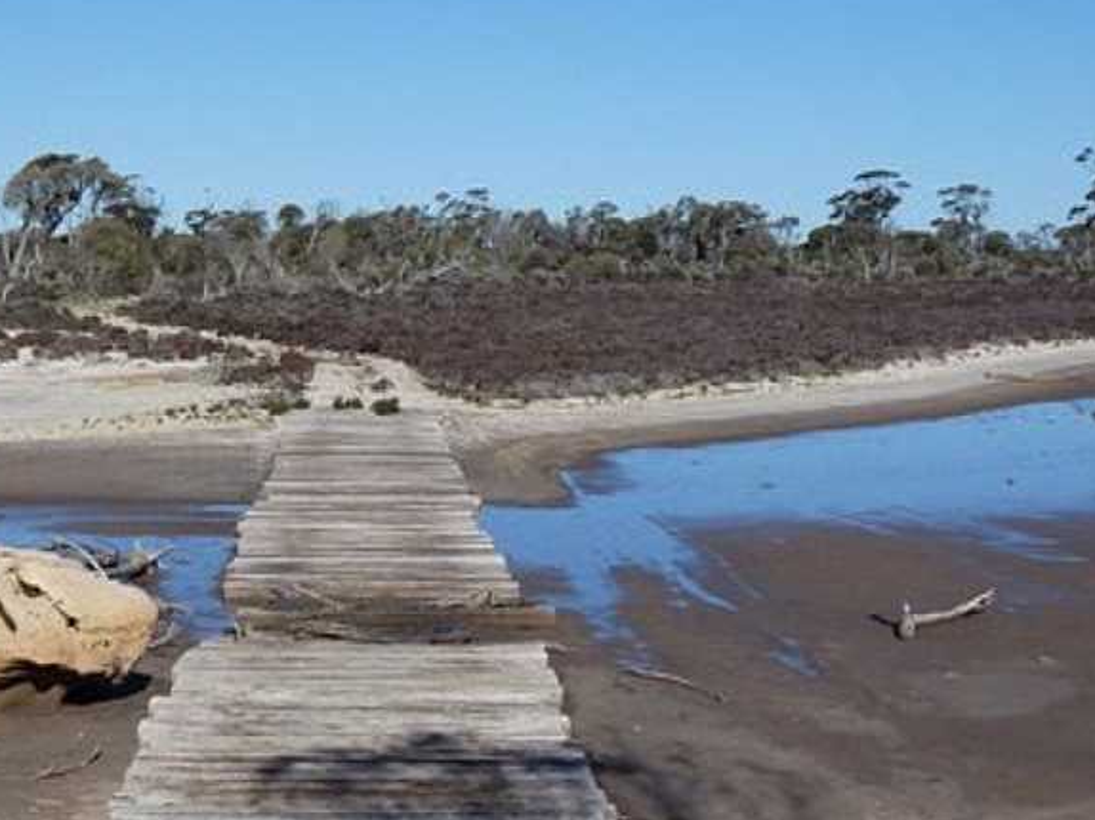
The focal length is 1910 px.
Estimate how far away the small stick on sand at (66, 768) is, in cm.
821.1
